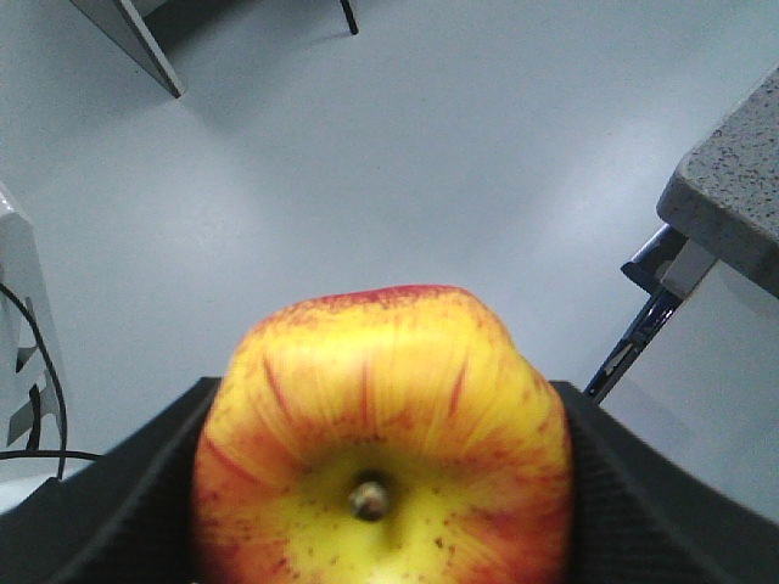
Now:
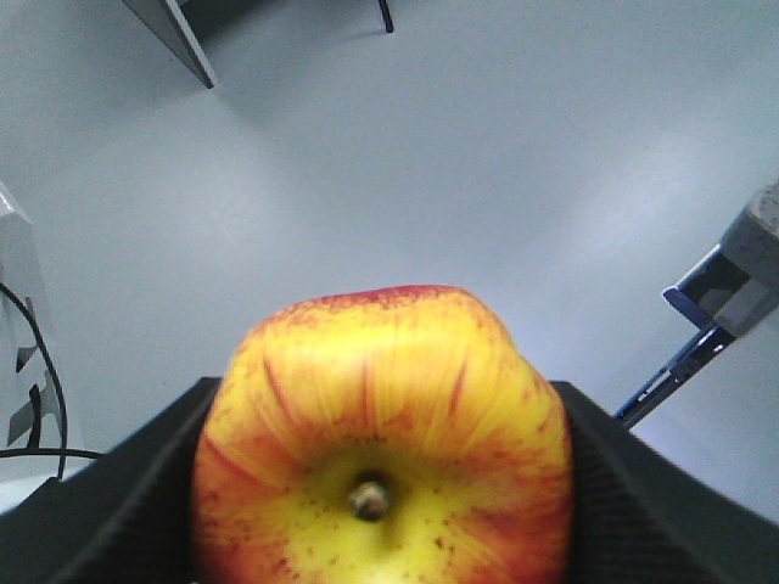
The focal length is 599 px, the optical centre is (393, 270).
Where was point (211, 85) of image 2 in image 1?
[178, 95]
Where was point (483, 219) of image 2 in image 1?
[456, 213]
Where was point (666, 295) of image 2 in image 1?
[623, 268]
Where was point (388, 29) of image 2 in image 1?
[353, 31]
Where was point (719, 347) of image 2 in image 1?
[669, 311]
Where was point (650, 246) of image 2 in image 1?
[619, 229]
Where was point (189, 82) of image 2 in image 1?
[156, 92]
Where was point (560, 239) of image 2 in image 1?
[531, 227]
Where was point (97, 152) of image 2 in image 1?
[67, 167]
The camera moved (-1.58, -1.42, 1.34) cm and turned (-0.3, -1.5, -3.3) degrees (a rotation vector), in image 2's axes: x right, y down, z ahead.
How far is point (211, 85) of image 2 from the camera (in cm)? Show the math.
In image 1: (178, 95)
Lens distortion: small
With the camera's turn undone = (178, 95) rotated by (0.3, 1.5, 3.3) degrees = (206, 82)
Parallax in x = 206 − 211 = -5 px, too small to triangulate
Depth by eye ≈ 156.5 cm
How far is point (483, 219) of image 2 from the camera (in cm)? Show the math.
In image 1: (456, 213)
Lens distortion: small
With the camera's turn undone = (456, 213) rotated by (0.3, 1.5, 3.3) degrees = (475, 214)
Parallax in x = 475 − 483 = -8 px, too small to triangulate
Depth by eye ≈ 131.2 cm
